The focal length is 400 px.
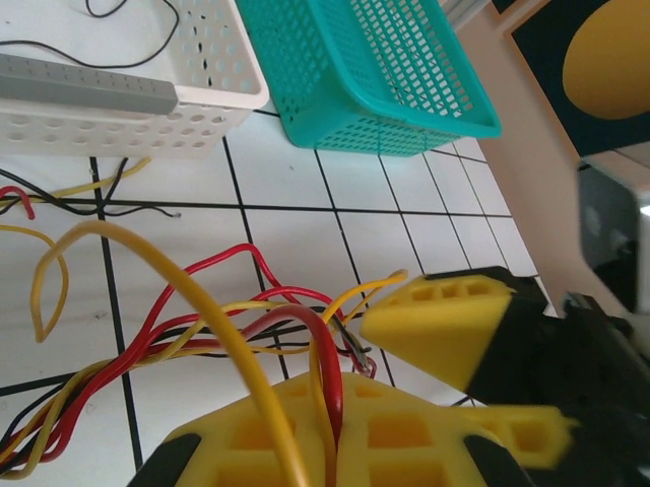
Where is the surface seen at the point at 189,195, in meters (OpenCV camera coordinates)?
(-0.095, -0.036, 0.285)

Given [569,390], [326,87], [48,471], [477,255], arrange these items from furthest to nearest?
1. [477,255]
2. [326,87]
3. [48,471]
4. [569,390]

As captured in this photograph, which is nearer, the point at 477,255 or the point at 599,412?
the point at 599,412

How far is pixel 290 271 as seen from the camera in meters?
0.314

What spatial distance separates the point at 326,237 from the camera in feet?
1.161

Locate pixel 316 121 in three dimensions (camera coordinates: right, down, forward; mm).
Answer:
(-6, -105, 338)

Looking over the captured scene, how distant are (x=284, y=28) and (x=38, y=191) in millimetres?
228

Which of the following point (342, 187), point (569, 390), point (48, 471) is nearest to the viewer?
point (569, 390)

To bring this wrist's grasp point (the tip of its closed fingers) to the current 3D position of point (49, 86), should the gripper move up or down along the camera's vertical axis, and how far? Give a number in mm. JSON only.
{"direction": "up", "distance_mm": 102}

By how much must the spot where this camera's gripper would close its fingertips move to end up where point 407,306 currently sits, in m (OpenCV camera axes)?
(0.035, -0.008, 0.078)

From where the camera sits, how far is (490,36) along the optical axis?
0.715m

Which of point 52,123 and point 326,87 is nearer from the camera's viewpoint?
point 52,123

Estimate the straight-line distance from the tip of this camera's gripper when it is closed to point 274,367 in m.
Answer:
0.187

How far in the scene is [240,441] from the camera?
0.066 metres

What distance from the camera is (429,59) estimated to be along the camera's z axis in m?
0.489

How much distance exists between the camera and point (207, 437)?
0.064 meters

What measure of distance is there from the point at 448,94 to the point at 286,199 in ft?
0.864

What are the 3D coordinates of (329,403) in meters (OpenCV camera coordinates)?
(0.001, 0.027, 0.070)

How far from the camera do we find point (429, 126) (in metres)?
0.336

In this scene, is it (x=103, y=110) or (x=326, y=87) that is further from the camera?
(x=326, y=87)

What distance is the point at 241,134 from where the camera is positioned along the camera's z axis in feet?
1.118

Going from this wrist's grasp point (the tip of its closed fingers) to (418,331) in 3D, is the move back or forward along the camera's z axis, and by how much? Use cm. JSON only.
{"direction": "forward", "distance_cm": 8.1}

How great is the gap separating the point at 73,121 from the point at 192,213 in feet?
0.304

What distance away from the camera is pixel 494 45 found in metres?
0.712

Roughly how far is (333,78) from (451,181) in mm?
313

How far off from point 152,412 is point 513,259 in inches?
20.53

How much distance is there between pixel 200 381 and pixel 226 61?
210 millimetres
